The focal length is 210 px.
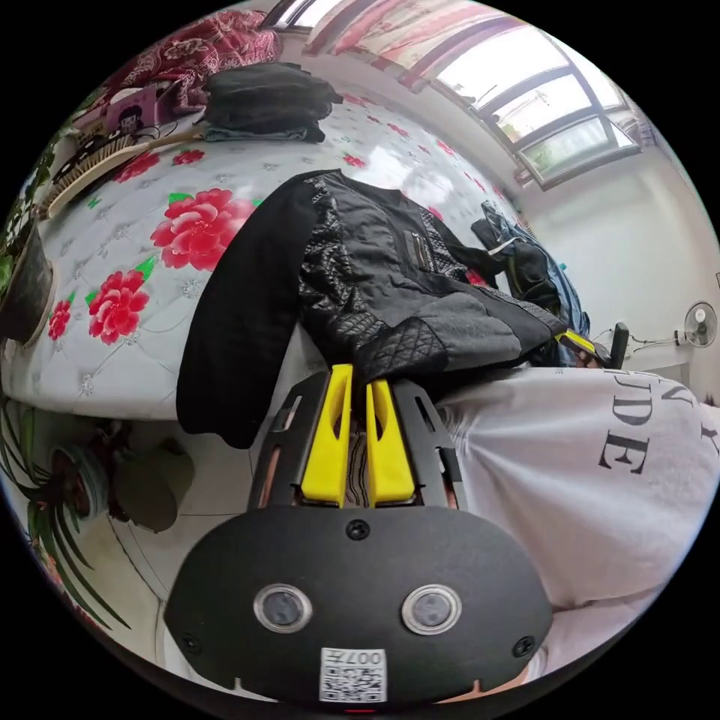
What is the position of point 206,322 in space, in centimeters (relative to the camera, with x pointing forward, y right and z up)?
(26.6, -23.7, 6.6)

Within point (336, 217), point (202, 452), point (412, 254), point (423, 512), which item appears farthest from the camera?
point (202, 452)

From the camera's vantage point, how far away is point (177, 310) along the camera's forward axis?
0.836 feet

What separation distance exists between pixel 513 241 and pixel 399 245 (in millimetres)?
858

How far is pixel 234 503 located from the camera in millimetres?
892

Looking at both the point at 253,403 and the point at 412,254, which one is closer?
the point at 253,403

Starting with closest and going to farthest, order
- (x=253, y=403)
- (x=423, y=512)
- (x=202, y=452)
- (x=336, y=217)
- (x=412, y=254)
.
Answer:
(x=423, y=512)
(x=253, y=403)
(x=336, y=217)
(x=412, y=254)
(x=202, y=452)

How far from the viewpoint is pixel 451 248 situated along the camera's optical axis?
0.60 meters

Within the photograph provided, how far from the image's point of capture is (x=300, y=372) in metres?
0.34

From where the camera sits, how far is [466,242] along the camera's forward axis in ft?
2.35

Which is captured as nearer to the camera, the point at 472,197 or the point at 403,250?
the point at 403,250

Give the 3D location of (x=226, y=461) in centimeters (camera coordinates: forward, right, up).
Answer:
(92.2, -72.9, -51.2)

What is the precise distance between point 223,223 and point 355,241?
277 mm

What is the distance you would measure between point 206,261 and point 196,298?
75 mm

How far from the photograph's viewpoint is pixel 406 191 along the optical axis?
1.952 feet

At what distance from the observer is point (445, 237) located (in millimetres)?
609

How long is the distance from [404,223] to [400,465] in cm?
64.3

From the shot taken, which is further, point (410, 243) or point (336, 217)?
point (410, 243)

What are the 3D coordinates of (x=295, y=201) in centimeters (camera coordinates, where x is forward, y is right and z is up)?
(35.1, -13.9, 34.6)

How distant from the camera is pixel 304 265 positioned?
13.88 inches

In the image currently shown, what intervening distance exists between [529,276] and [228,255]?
1.21 m

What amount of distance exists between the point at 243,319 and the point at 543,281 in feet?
4.01

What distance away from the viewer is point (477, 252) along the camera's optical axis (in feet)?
2.06
